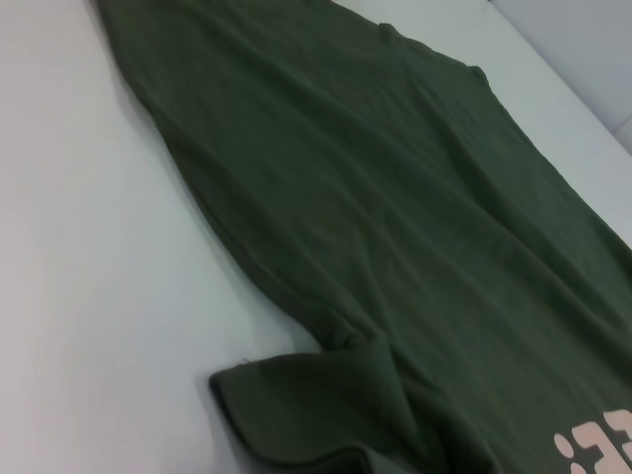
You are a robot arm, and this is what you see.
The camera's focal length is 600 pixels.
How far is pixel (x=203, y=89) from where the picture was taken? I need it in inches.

It's roughly 14.5 in from the lens.

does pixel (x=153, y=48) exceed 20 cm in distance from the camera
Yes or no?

yes

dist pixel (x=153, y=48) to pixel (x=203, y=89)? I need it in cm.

Around 3.8 cm, point to point.

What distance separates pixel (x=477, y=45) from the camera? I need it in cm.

I'd estimate 89.5 cm.

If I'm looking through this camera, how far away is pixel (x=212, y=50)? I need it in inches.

Depth: 16.1 in.

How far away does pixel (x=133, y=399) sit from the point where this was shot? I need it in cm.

About 20.4 cm from the camera.

